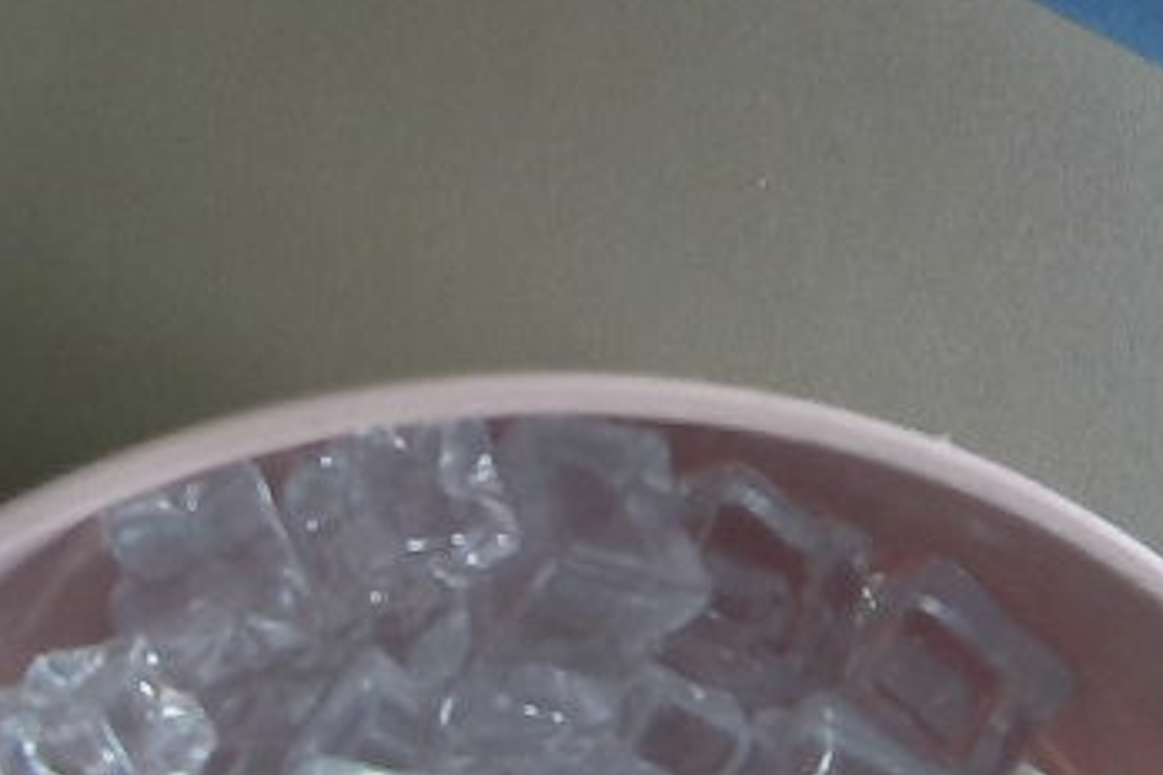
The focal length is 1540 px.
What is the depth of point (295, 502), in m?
0.174
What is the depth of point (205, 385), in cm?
23.0
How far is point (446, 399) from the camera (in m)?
0.134
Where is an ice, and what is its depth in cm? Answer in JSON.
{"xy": [944, 659], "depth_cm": 18.9}
